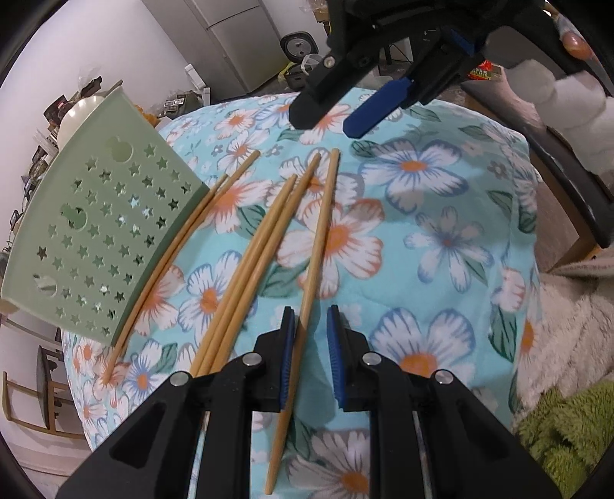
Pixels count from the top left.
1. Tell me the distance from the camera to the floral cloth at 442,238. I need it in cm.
11.2
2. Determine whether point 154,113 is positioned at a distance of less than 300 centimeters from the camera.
Yep.
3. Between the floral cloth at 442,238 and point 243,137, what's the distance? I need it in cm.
22.2
